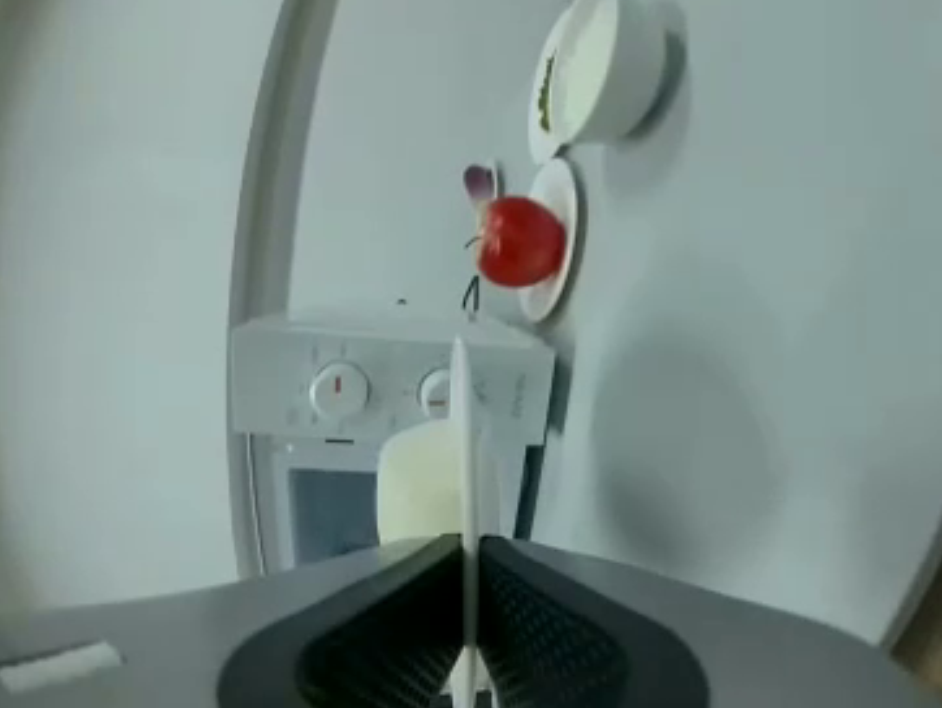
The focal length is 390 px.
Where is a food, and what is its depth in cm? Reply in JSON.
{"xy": [524, 240], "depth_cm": 31.6}
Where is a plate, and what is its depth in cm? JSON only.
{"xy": [552, 188], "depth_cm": 35.0}
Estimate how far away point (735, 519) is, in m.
0.138
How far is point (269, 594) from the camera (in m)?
0.069
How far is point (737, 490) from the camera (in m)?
0.140
